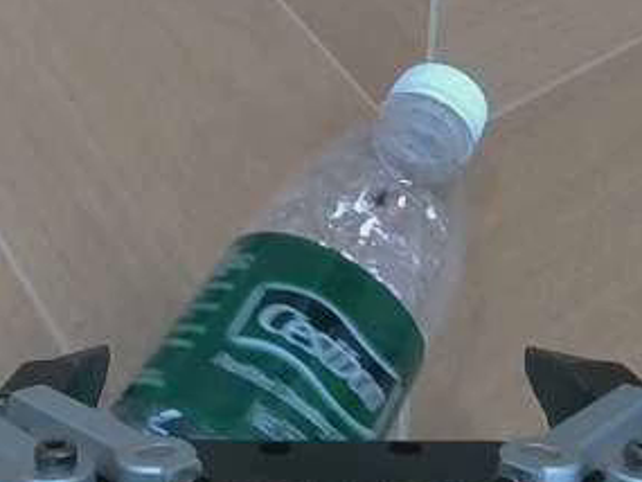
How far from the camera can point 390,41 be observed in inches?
13.60

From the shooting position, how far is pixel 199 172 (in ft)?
0.96

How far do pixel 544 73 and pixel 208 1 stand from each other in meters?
0.14

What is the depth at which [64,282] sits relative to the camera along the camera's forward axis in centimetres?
26.2

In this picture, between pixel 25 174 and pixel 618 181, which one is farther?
pixel 618 181

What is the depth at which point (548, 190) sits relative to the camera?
32.4 centimetres

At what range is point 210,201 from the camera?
288 millimetres

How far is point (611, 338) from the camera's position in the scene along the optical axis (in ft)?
0.97

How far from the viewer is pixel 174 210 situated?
0.28 m

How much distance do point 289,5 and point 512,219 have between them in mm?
120

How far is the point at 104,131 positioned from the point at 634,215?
191mm

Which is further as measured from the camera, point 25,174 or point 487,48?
point 487,48

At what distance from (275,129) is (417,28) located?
0.275 feet

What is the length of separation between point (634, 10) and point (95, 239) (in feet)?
0.85

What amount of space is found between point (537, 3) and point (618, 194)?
99 mm

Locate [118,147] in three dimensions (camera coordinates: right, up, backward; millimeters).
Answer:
(-68, 31, -291)

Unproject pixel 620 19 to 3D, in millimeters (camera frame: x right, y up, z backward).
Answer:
(131, 97, -385)

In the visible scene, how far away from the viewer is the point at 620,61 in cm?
37.0

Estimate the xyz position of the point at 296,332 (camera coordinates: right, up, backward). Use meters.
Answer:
(-0.006, -0.019, -0.191)

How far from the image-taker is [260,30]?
0.33m
